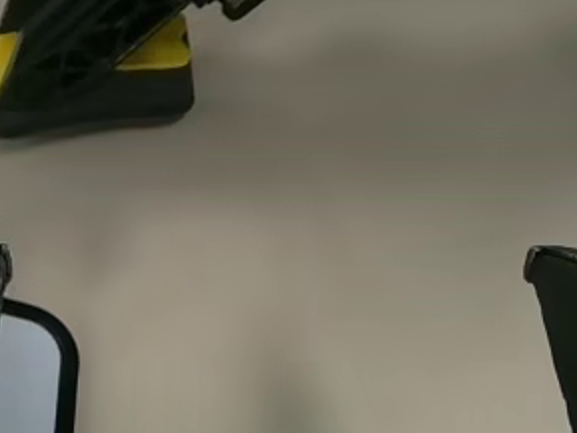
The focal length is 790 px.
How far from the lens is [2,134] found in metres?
0.244

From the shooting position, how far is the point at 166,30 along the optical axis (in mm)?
239

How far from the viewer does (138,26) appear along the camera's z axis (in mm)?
218

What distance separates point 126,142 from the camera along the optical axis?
0.829 ft

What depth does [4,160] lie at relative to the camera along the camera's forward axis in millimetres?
252

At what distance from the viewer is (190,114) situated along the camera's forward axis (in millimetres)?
257

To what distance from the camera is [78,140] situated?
0.255m

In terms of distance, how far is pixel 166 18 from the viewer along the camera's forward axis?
218 millimetres

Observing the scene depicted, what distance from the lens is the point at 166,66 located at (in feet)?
0.764
